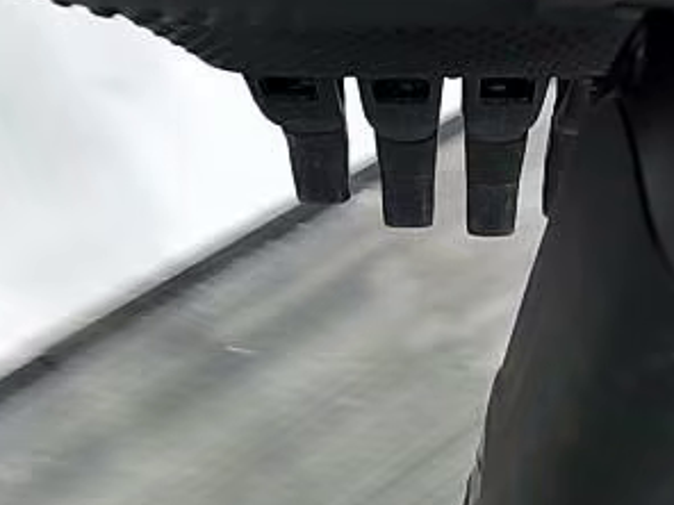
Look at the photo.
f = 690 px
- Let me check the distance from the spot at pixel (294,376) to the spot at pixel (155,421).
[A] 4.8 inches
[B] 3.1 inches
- [A] 4.8 inches
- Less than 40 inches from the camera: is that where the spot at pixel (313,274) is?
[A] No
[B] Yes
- [B] Yes
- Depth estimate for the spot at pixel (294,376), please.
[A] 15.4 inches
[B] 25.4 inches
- [B] 25.4 inches
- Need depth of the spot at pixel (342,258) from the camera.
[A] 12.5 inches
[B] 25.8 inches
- [B] 25.8 inches
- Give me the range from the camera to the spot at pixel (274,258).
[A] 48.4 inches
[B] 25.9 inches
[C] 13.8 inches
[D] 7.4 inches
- [B] 25.9 inches
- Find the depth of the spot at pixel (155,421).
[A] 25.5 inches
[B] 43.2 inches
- [A] 25.5 inches
